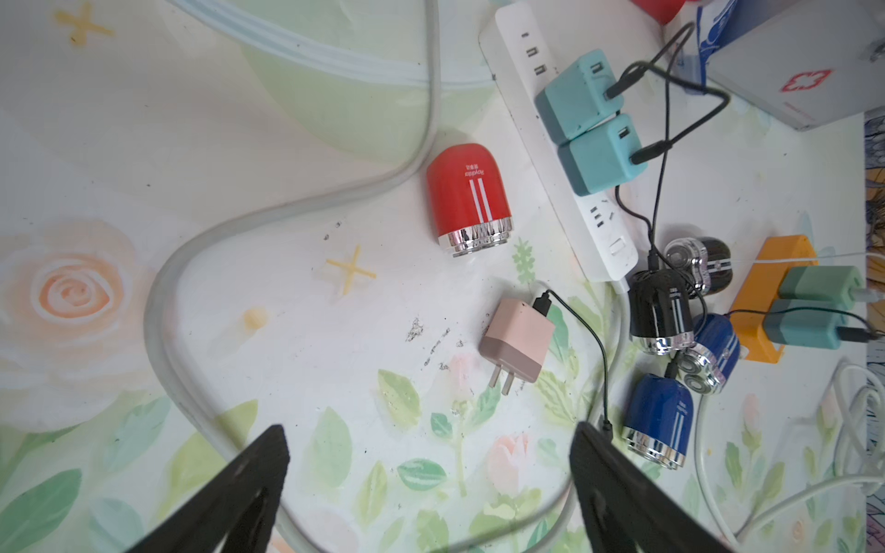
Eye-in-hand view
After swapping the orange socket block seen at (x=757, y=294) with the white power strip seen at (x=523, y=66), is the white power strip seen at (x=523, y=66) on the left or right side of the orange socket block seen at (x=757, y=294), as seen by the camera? right
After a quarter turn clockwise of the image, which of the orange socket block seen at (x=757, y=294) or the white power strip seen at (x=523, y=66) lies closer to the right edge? the white power strip
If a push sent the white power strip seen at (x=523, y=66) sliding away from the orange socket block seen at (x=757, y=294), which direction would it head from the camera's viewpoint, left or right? left
